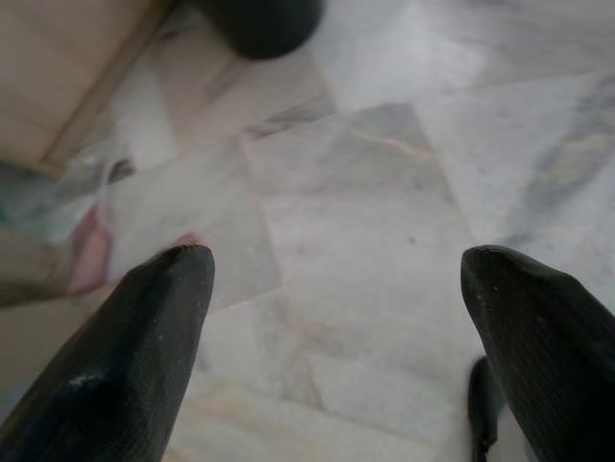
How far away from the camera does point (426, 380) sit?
0.61 meters

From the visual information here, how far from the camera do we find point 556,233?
613 mm

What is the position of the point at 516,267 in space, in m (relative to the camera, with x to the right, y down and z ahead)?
(0.043, 0.008, 0.080)

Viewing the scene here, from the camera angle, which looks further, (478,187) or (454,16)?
(454,16)

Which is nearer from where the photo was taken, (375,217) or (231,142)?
(375,217)

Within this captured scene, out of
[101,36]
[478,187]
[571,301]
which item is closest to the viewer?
[571,301]

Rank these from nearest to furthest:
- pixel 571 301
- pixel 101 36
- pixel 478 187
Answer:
1. pixel 571 301
2. pixel 478 187
3. pixel 101 36

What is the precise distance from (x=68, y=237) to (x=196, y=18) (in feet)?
1.85

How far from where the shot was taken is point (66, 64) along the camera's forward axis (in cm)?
76.2

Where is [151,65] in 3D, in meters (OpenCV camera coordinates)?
(-0.358, -0.363, 0.869)

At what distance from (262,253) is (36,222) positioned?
55.2 centimetres

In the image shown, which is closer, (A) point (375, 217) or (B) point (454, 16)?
(A) point (375, 217)

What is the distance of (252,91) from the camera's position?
820 mm

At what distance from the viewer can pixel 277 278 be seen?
71.3 cm

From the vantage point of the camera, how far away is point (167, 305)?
2.74 inches

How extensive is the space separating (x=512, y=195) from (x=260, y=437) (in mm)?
590

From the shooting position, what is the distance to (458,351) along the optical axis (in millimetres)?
611

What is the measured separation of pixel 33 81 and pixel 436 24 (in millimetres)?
814

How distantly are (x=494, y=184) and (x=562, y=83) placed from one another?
275 mm

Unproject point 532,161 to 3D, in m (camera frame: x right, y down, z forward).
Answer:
(0.375, -0.112, 0.651)

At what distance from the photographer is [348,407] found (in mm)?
637

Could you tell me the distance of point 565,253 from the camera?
60.5cm

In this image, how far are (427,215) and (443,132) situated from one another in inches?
6.30
